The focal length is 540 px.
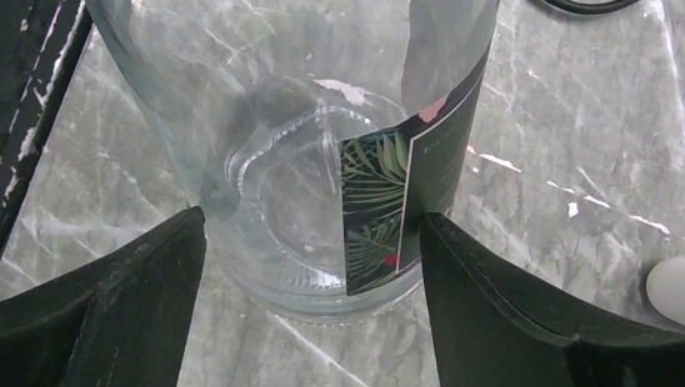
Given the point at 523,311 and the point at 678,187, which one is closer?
the point at 523,311

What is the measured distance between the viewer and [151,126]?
0.772ft

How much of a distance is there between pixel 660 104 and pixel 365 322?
0.201 meters

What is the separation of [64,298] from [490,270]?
0.072 meters

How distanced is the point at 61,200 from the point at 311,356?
5.32 inches

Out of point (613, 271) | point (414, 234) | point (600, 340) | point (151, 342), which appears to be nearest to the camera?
point (600, 340)

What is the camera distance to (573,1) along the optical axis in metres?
0.271

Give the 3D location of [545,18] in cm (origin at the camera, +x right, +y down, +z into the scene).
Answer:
(10.6, -9.2, 27.9)

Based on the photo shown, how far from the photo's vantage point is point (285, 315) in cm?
25.7

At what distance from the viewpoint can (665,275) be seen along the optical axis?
11.30 inches

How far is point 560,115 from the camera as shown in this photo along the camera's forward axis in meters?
0.285

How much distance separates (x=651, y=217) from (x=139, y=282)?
0.958ft

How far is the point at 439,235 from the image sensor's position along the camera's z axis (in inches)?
4.83

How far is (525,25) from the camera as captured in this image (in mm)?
276

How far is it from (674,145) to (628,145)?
0.099ft

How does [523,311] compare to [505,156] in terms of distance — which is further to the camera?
[505,156]

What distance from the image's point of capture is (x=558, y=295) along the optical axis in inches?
3.56

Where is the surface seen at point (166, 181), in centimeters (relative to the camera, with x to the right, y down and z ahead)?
(-7.9, -0.6, 24.3)

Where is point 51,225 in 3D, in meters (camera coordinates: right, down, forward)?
(-0.127, 0.014, 0.234)

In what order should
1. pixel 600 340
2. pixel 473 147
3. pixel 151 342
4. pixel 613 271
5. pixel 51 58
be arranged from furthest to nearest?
1. pixel 613 271
2. pixel 473 147
3. pixel 51 58
4. pixel 151 342
5. pixel 600 340

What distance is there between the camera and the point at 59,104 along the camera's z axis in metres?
0.230

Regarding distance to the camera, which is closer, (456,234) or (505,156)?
(456,234)
